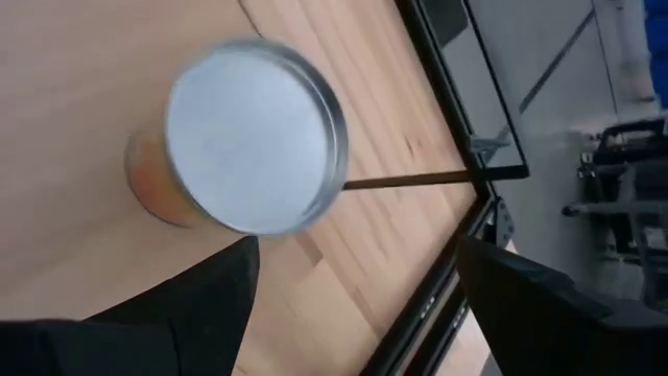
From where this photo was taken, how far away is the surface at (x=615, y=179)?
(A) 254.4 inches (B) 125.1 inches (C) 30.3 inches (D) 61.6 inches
B
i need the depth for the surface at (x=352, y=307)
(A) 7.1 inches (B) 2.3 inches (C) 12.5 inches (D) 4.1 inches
C
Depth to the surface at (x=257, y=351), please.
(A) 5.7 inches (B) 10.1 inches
B
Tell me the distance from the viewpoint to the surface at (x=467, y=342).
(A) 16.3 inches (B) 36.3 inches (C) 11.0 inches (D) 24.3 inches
A
